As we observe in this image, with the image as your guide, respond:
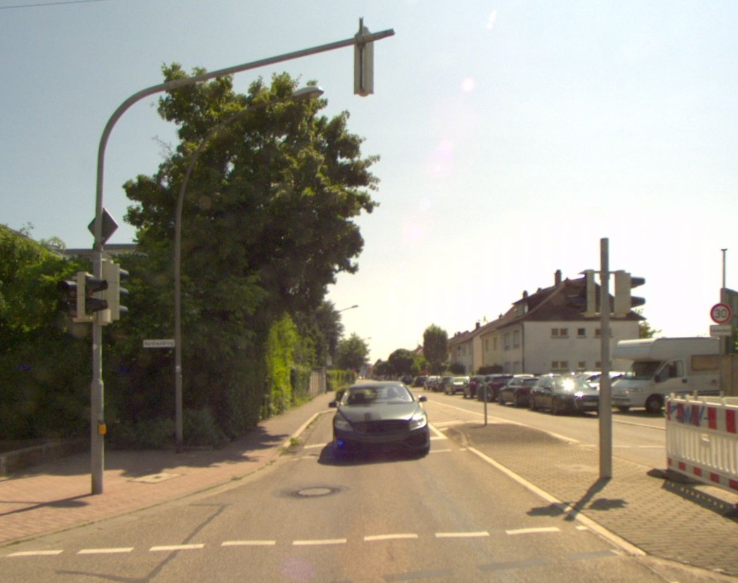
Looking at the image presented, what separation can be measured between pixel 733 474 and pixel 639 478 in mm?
2371

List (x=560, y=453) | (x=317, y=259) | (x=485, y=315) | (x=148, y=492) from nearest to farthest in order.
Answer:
(x=148, y=492), (x=560, y=453), (x=317, y=259), (x=485, y=315)

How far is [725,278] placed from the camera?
17.0 m

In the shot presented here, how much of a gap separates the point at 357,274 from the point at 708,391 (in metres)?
14.3

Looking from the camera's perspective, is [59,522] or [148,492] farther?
[148,492]

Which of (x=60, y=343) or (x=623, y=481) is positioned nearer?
(x=623, y=481)

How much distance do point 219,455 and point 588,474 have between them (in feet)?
25.0

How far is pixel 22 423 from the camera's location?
11.6m

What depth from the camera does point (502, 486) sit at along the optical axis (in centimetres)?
794

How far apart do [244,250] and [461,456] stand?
8799 mm

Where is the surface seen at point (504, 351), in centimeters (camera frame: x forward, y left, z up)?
(5763, -1352, -620)

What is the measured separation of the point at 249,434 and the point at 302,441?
1529mm

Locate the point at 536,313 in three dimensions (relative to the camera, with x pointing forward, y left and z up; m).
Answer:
(50.55, -14.53, -2.15)

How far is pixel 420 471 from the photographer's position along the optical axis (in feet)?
31.6

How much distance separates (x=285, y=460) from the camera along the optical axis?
11.9m

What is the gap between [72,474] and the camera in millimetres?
9762

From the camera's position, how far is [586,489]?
7392mm

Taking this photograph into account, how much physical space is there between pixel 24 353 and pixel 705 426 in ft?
39.8

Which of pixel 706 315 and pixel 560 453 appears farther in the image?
pixel 706 315

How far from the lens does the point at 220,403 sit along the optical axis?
528 inches

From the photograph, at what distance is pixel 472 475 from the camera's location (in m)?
8.90

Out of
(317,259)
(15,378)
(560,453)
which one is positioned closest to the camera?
(560,453)

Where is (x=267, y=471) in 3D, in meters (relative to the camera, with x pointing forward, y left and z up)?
(10.51, 1.94, -3.41)
